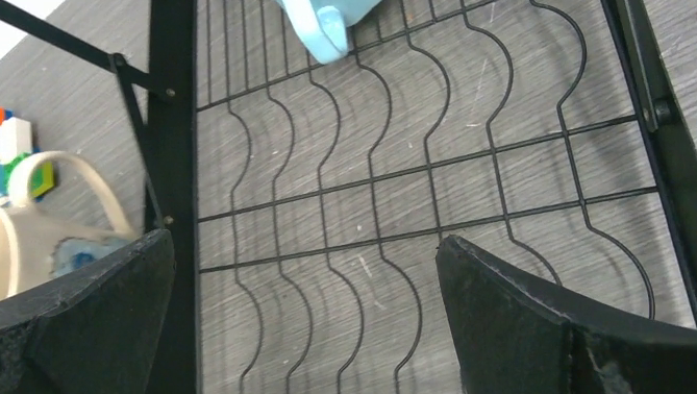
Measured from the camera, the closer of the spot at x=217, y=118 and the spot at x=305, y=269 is the spot at x=305, y=269.
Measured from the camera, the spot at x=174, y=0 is 34.5 cm away.
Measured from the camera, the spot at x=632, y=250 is 23.4 cm away.
